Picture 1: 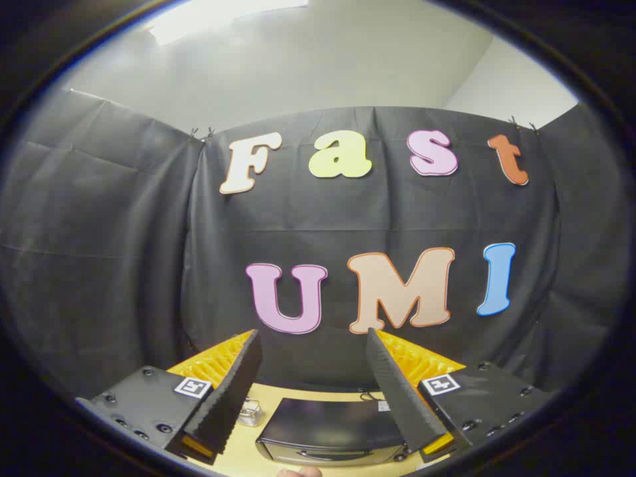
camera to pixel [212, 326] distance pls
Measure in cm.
75.7

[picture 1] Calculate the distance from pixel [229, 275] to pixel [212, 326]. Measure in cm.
27.9

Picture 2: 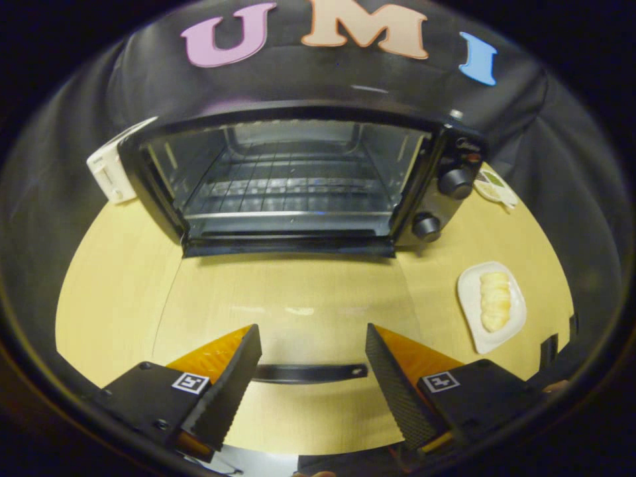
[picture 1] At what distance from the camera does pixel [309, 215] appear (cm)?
73.4

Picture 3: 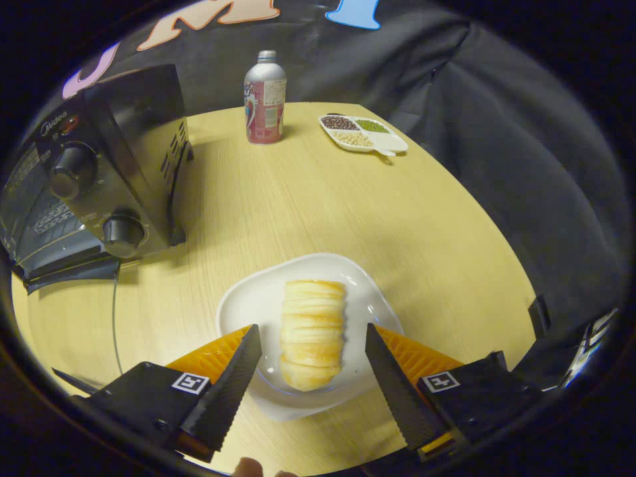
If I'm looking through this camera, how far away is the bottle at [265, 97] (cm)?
25.4

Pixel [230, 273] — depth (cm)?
18.7

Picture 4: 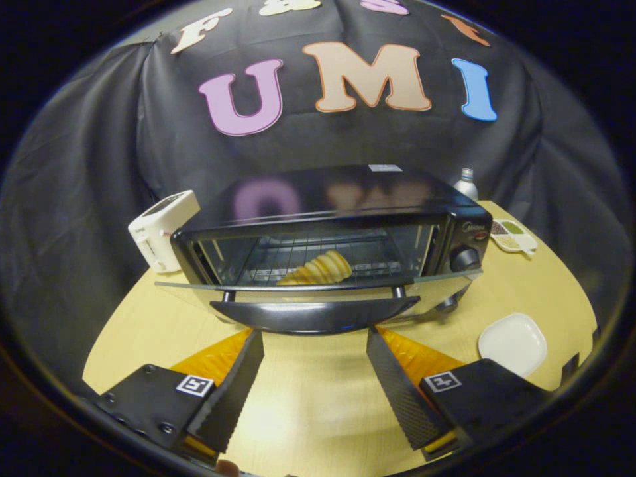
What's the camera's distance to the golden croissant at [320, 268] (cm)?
26.1

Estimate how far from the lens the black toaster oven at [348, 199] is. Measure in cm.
21.8

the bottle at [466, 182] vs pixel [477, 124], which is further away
pixel [477, 124]

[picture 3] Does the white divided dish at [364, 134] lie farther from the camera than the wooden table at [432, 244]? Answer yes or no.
yes

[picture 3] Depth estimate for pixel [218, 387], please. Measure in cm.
6.1

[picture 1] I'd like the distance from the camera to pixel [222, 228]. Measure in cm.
80.0

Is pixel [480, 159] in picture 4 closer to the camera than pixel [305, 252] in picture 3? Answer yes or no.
no

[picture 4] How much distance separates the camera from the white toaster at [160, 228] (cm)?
38.1

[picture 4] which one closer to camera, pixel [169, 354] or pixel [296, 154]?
pixel [169, 354]

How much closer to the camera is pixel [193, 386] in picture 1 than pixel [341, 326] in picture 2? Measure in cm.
16.9

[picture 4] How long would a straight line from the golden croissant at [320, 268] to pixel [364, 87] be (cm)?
59.6

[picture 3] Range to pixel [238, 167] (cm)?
27.7

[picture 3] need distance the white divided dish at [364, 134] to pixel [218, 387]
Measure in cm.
43.7

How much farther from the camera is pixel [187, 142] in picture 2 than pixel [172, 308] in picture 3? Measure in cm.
5.1

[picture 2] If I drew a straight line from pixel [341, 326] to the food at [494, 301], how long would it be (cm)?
21.7

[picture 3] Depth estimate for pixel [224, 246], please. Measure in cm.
20.3

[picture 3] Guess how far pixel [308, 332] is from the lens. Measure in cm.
14.1

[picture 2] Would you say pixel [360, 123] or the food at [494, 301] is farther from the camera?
food at [494, 301]

